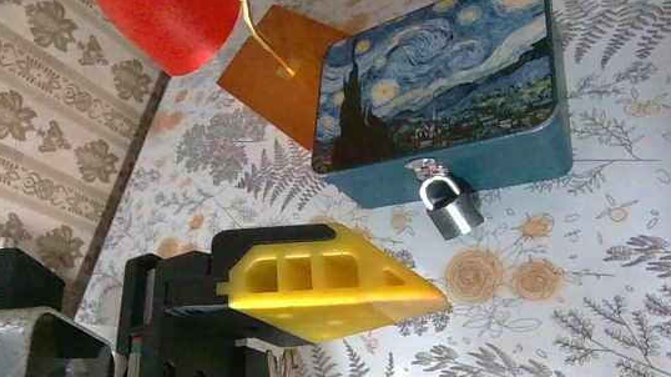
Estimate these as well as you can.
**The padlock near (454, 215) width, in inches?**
About 1.2 in across.

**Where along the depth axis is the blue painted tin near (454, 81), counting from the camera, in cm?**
The blue painted tin near (454, 81) sits about 33.1 cm away.

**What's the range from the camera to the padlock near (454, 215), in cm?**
Looks like 35.4 cm.

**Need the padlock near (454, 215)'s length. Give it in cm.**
Probably 5.0 cm.

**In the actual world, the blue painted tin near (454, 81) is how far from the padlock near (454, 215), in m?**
roughly 0.093 m

